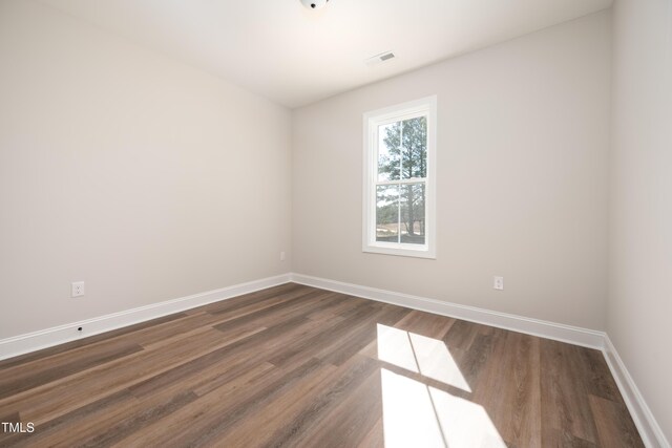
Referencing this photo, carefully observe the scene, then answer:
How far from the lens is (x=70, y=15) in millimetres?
2344

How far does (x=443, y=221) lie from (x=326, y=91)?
7.49ft

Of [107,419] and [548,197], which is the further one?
[548,197]

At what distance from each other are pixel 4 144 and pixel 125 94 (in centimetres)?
97

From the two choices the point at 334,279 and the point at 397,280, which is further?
the point at 334,279

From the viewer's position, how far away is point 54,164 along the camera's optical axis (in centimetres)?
229

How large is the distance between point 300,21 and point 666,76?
237 centimetres

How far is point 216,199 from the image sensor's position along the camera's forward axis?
346 centimetres

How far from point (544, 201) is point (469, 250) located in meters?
0.76

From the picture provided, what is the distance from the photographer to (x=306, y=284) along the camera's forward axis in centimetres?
425

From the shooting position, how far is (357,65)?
3.11 meters

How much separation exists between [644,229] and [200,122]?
12.6ft

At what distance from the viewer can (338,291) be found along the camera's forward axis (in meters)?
3.91

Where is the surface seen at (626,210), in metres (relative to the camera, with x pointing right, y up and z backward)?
(1.84, 0.09, -1.81)

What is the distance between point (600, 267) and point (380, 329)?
184 centimetres

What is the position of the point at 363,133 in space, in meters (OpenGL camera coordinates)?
(0.35, 1.14, -3.61)

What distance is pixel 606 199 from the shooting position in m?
2.23

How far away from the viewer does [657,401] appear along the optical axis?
1.29 metres

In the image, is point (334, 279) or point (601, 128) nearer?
point (601, 128)

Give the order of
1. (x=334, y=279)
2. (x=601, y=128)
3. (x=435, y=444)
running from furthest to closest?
(x=334, y=279)
(x=601, y=128)
(x=435, y=444)

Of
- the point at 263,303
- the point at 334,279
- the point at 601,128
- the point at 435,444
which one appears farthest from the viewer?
the point at 334,279

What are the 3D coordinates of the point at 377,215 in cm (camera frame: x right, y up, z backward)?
(53, 11, -366)

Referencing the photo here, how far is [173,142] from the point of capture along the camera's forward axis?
3035 mm
